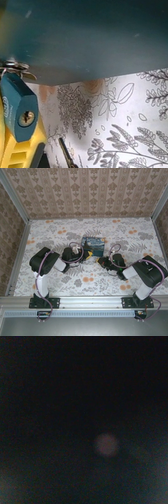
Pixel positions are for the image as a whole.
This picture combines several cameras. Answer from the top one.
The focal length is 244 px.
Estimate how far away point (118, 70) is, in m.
0.094
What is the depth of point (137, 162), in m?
0.143
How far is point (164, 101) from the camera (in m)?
0.121
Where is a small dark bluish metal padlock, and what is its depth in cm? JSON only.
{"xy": [18, 109], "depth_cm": 10.4}
